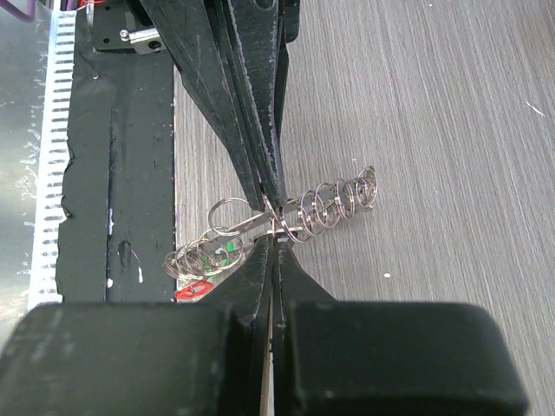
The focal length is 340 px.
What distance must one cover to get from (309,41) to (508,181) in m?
0.247

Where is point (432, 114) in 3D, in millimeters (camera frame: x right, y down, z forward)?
(156, -94, 343)

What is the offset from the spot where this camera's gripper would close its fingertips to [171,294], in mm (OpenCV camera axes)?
(-91, 58, 147)

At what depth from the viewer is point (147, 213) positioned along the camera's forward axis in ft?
1.024

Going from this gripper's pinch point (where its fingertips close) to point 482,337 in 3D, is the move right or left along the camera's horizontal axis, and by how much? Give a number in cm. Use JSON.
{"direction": "right", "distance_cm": 2.2}

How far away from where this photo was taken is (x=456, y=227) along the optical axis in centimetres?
31.8

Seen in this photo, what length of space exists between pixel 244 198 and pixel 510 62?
319mm

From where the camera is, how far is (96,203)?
312 millimetres

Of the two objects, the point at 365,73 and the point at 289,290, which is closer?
the point at 289,290

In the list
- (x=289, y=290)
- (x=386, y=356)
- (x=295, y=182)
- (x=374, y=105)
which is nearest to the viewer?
(x=386, y=356)

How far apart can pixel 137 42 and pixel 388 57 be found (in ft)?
0.848

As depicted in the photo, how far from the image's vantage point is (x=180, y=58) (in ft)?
0.365

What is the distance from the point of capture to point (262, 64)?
0.115 metres

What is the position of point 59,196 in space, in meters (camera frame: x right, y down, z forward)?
(-0.203, -0.010, 0.312)

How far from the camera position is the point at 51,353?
0.102 ft

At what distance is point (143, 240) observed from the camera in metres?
0.306

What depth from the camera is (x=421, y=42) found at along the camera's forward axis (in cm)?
36.3

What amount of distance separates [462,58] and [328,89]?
15.2 cm

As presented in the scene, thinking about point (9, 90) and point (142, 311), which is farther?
point (9, 90)

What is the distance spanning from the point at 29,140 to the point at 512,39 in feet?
1.678

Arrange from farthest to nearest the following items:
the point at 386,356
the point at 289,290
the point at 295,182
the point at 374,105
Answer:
the point at 374,105
the point at 295,182
the point at 289,290
the point at 386,356

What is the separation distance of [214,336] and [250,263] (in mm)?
75

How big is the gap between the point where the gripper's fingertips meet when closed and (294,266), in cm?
4.1

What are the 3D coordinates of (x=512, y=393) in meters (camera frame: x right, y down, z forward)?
(0.020, 0.016, 0.029)

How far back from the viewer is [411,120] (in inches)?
13.44

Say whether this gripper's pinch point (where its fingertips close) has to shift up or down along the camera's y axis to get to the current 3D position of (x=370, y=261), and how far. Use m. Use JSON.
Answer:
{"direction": "down", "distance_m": 0.031}

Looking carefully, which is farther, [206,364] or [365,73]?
[365,73]
